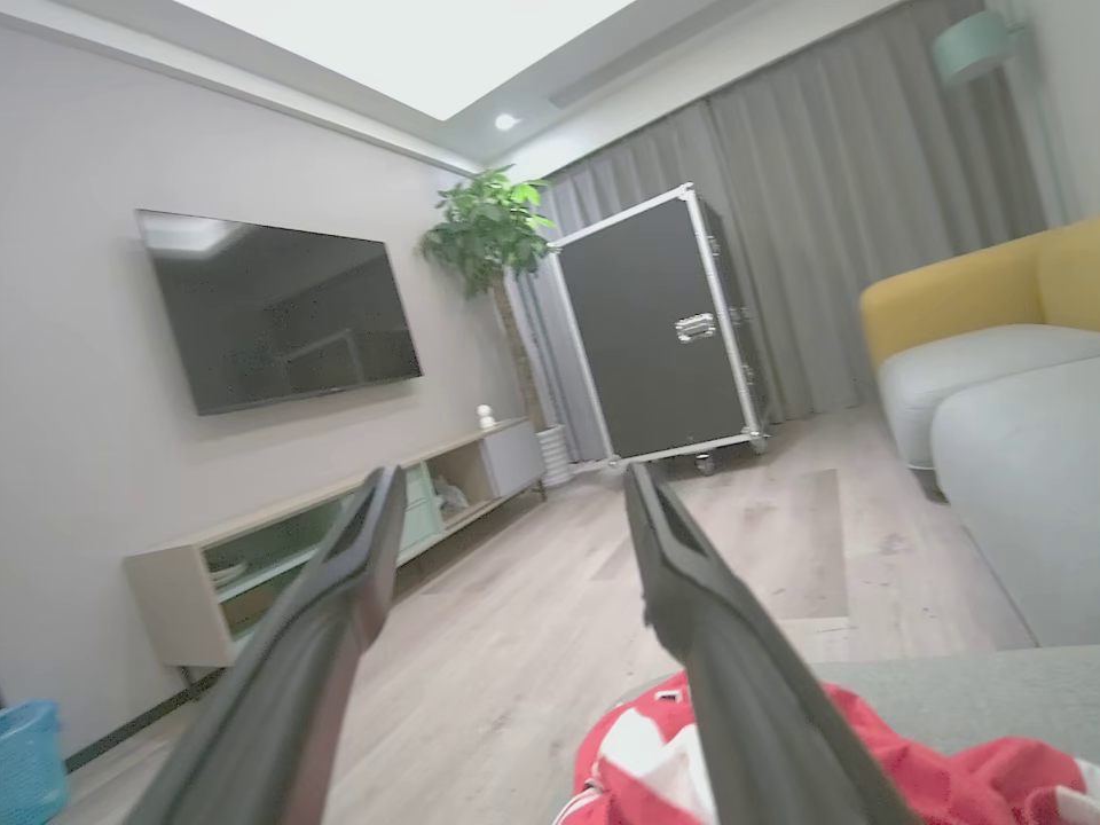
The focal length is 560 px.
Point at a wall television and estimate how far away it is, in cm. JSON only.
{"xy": [281, 311], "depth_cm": 225.3}
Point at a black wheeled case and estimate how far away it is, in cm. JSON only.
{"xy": [659, 332], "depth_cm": 263.2}
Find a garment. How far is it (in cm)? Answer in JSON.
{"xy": [924, 767], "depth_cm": 22.8}
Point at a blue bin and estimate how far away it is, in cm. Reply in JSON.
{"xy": [1, 762], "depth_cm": 120.3}
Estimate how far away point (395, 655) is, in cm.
168.0
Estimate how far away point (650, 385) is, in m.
2.705
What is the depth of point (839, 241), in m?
3.189
